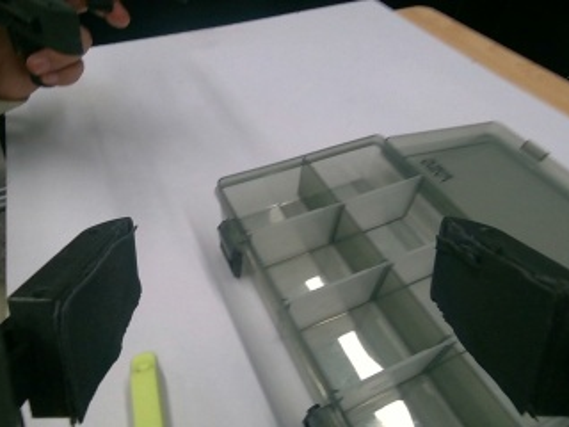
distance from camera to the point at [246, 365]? Approx. 21.4 cm
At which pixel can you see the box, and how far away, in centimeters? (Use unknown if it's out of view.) [336, 241], 26.4 cm
